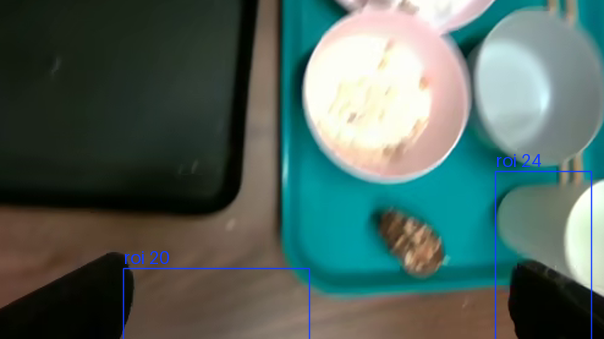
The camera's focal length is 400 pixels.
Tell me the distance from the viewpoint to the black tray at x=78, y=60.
27.1 centimeters
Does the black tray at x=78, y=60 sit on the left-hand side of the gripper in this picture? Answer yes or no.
yes
